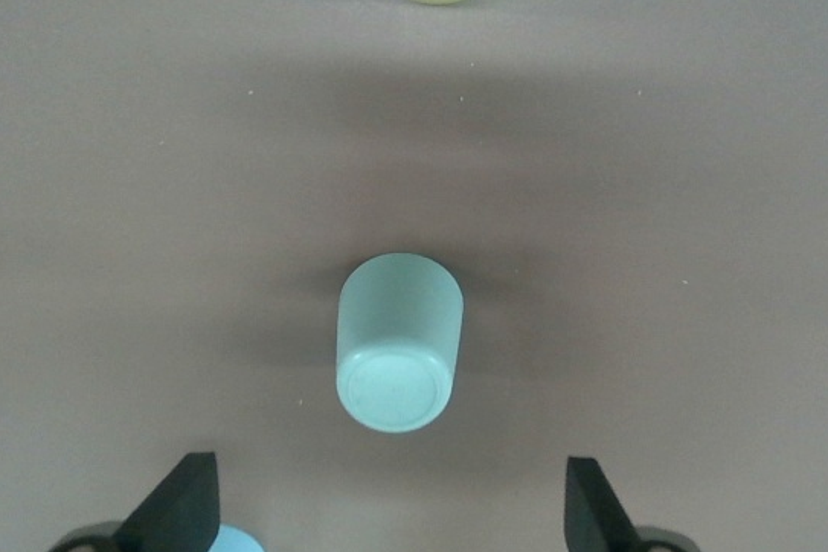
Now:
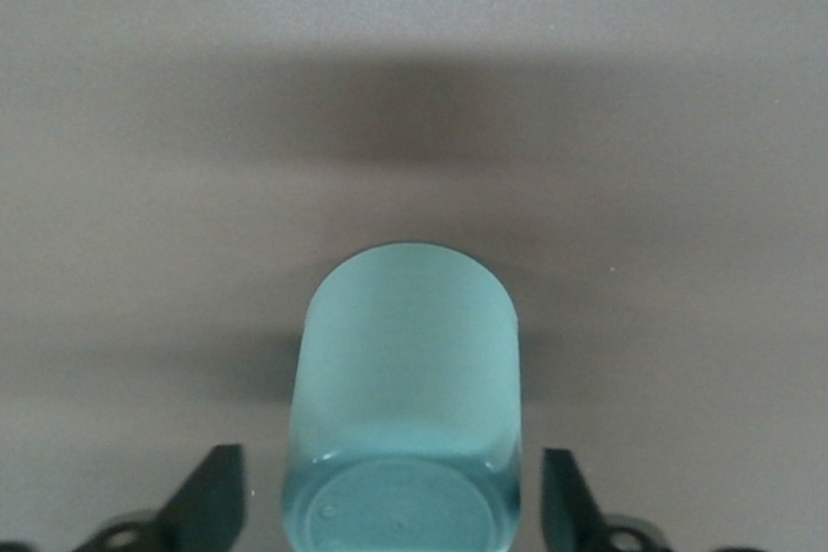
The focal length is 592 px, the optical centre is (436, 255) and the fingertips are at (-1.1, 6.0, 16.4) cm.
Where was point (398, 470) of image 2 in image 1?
[397, 362]
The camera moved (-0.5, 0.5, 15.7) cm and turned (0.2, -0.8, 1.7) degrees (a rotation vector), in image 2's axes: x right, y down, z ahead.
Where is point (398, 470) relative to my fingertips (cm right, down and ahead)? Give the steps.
Match in image 1: (397, 362)
Lens distortion: small
Corrected for the turn = (397, 362) rotated by (-0.2, 0.8, -1.7) degrees = (408, 365)
Disparity in y = 365 − 470 = -105 px
Pixels from centre = 365 − 255 = 110 px
Depth = (focal length × move down − pixels from centre × move ahead) / disparity = (592 × 0.5 − 110 × 15.7) / (-105) = (296 − 1727) / (-105) = -1431 / (-105) = 13.6 cm
Right of the camera = (x − centre x) × depth / focal length = (398 − 436) × 13.6 / 592 = -0.9 cm
Down from the camera = (y − centre y) × depth / focal length = (470 − 255) × 13.6 / 592 = 4.9 cm
Offset = (right, down, depth) − fingertips = (-0.9, 4.9, 13.6) − (-1.1, 6.0, 16.4) = (0.2, -1.1, -2.8) cm
Between the fingers? maybe
